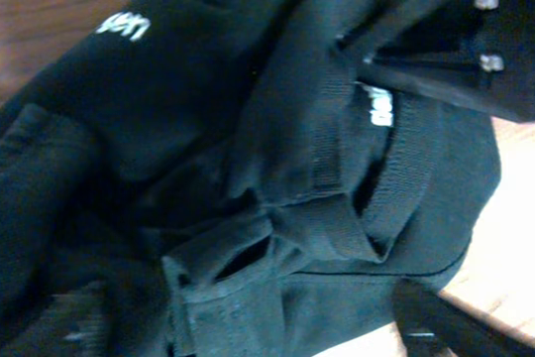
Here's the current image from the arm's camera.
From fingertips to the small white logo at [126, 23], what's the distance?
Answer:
10.9 cm.
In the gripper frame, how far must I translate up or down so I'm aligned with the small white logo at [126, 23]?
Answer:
7.2 cm up.
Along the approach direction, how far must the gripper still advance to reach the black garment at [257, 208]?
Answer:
4.6 cm.
